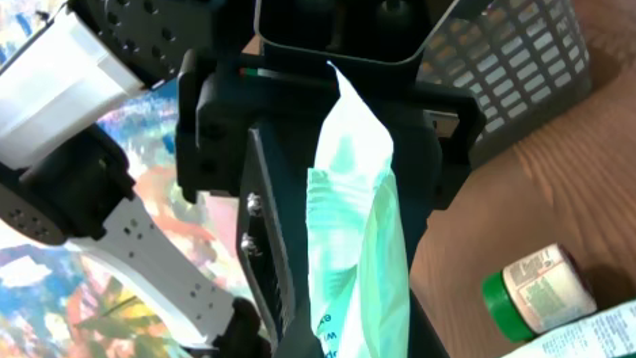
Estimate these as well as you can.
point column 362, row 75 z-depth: 0.136 metres
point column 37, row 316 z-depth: 1.390 metres
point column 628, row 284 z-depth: 0.381 metres
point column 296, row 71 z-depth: 0.134 metres
